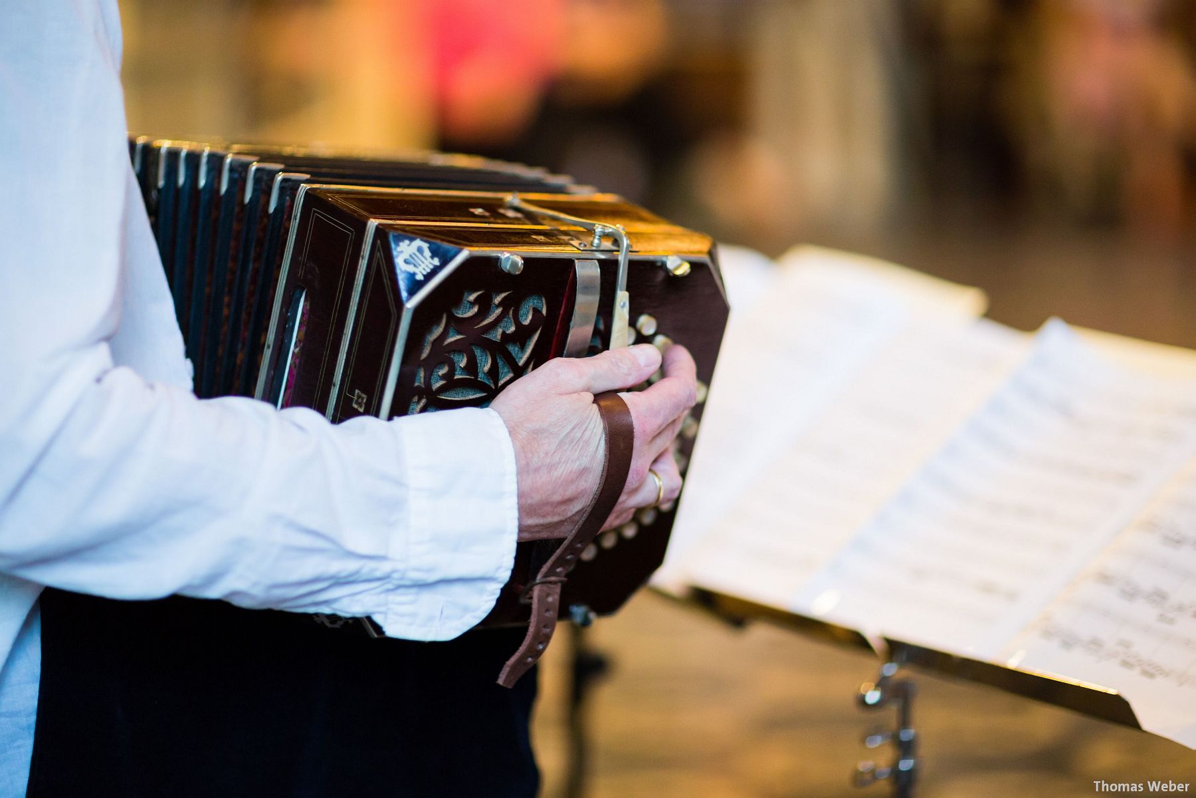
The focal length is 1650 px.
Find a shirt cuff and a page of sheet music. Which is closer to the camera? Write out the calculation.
Shirt cuff: pixel (454, 523), depth ≈ 82.6 cm
Page of sheet music: pixel (854, 456), depth ≈ 116.6 cm
Compare the depths: 82.6 < 116.6
Closer to the camera: shirt cuff
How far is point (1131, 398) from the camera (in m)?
1.091
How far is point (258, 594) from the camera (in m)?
0.805
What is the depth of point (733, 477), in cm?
122.2
